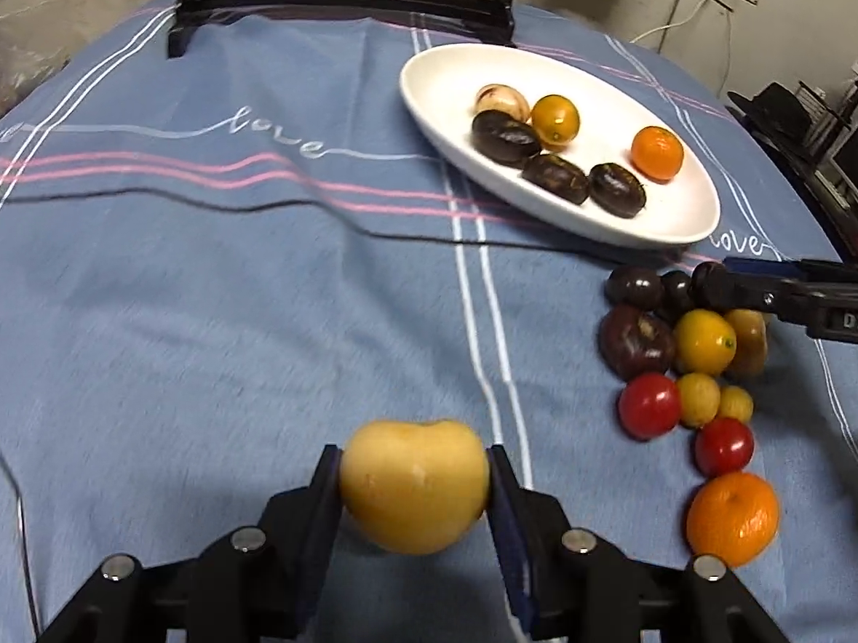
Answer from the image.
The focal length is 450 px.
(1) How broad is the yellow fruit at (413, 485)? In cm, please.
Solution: 3.5 cm
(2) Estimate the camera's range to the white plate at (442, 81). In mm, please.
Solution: 306 mm.
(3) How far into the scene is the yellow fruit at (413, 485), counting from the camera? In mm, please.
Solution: Estimated at 97 mm.
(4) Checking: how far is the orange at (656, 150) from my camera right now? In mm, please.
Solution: 289 mm from the camera.
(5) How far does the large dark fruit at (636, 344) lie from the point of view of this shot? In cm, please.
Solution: It's 19.6 cm away.
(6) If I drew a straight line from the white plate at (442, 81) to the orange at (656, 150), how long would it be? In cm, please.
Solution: Around 17.7 cm.
